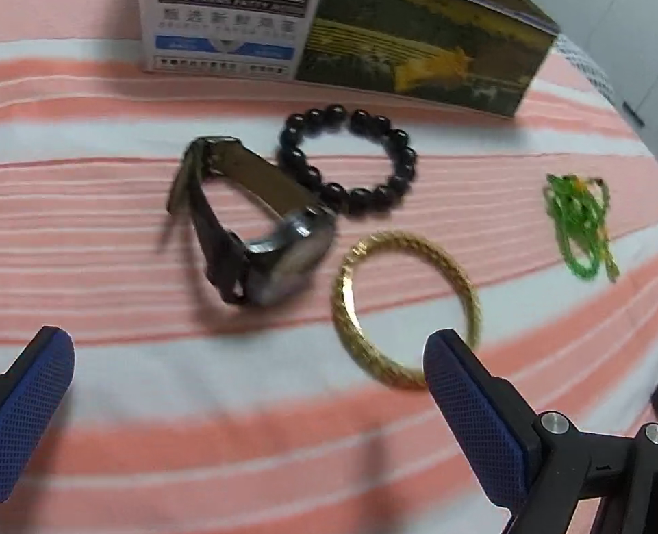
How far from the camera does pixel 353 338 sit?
15.4cm

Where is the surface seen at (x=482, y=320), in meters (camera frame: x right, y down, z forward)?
(0.070, 0.025, 0.183)

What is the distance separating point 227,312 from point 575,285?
0.199 meters

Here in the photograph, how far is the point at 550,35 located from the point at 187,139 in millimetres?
253

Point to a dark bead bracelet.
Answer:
(350, 159)

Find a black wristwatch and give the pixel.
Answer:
(250, 230)

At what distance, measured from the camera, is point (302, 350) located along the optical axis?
0.147 m

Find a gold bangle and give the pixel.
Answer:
(407, 306)

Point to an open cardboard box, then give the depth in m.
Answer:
(338, 31), 0.206 m

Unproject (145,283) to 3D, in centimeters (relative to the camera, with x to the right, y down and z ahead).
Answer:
(-6.4, 0.7, 13.9)

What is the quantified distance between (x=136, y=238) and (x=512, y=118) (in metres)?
0.293

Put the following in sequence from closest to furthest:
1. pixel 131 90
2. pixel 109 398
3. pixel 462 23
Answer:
pixel 109 398 < pixel 131 90 < pixel 462 23

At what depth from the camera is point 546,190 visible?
10.43 inches

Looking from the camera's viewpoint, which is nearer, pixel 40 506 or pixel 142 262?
pixel 40 506

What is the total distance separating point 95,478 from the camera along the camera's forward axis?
3.93 inches

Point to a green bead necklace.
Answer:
[581, 224]

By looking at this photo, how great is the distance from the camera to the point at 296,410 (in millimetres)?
135

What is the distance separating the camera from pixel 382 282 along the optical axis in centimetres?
17.5

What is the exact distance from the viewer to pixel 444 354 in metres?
0.109

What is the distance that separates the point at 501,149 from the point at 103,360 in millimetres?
269

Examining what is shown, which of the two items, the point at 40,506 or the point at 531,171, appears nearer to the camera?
the point at 40,506

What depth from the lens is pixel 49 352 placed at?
3.52 inches
